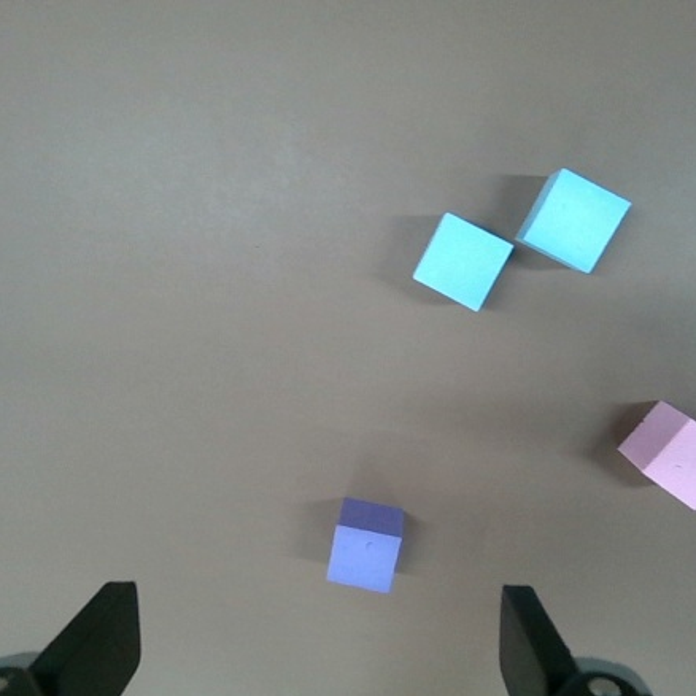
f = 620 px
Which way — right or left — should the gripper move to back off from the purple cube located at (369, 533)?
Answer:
left
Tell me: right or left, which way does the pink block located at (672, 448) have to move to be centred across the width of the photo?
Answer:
left
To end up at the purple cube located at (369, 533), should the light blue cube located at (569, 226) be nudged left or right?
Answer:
left
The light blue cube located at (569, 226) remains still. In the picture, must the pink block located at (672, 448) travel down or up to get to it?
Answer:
up
